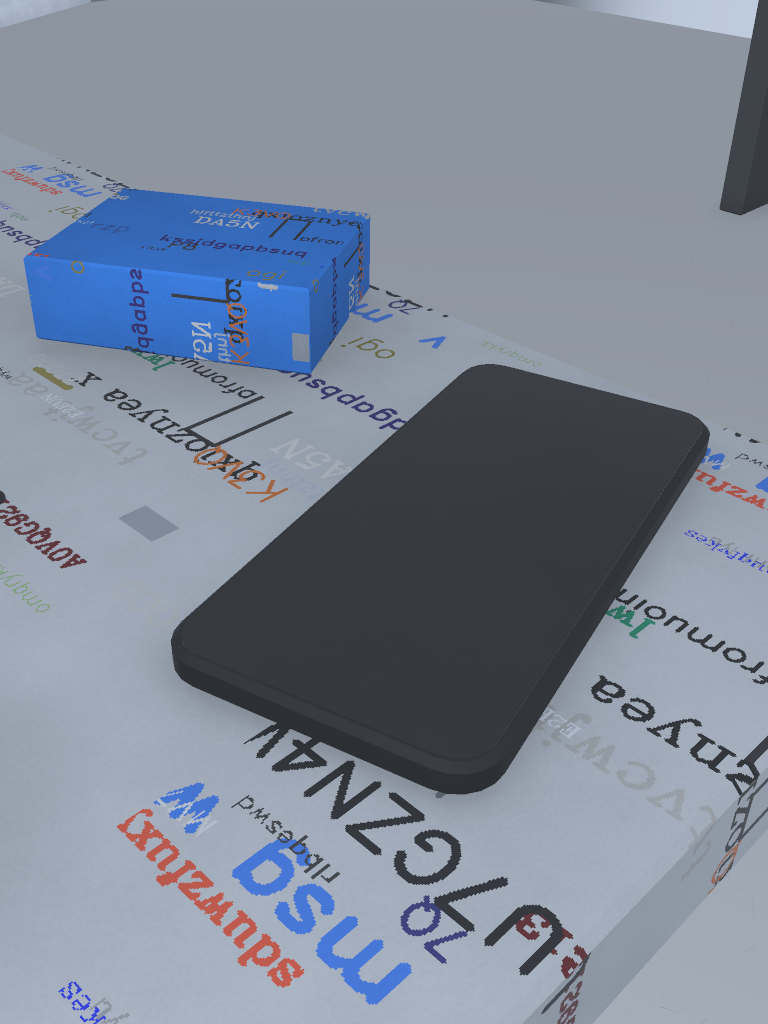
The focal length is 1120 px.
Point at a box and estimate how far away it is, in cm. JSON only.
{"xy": [202, 279], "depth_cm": 32.0}
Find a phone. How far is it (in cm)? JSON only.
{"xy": [448, 576], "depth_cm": 23.5}
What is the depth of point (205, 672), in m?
0.211
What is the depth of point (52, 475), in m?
0.280
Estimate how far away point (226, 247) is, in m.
0.339
